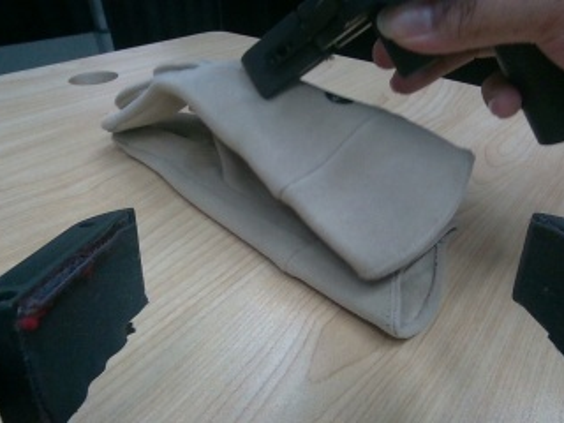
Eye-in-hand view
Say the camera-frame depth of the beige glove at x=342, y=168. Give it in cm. 17.7 centimetres
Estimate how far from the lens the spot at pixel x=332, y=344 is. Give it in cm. 14.9 centimetres
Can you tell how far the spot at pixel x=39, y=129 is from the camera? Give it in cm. 31.1 centimetres
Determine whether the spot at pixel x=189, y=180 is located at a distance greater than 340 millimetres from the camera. no
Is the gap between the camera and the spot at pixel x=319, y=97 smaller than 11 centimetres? no
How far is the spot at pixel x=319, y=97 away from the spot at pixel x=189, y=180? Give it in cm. 9.8 centimetres
